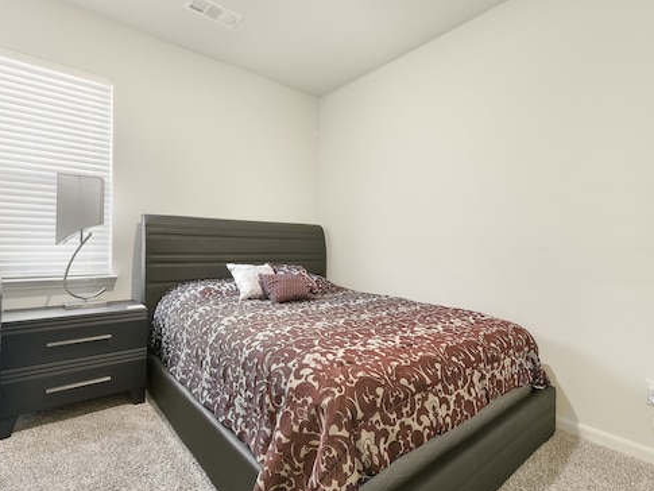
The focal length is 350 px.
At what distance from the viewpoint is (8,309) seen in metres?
2.33

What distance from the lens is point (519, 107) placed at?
226 centimetres

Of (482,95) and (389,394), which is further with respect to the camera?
(482,95)

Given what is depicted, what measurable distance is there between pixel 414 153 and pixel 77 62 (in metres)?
2.62

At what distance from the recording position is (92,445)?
1882 mm

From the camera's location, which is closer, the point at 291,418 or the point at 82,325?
the point at 291,418

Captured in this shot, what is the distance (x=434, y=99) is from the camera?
9.05ft

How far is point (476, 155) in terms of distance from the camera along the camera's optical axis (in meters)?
2.48

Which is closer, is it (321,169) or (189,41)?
(189,41)

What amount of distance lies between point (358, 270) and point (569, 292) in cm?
180

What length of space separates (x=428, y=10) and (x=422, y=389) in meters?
2.49

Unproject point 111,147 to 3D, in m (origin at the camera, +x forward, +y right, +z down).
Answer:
(2.72, -1.66, -0.76)

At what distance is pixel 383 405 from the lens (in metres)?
1.18

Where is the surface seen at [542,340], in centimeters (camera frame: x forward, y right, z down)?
(216, 135, 59)

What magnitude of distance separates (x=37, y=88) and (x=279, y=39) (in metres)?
1.77

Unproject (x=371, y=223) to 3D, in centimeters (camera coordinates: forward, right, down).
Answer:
(329, 43, -21)

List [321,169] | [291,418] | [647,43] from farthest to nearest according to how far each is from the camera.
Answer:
[321,169] > [647,43] > [291,418]

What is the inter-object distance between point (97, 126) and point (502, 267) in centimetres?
313

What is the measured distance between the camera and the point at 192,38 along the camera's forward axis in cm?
286

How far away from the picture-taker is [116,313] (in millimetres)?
2290

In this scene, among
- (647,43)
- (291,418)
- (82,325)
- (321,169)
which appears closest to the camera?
(291,418)

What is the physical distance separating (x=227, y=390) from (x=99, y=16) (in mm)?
2858

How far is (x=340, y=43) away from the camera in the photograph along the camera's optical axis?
9.44 feet
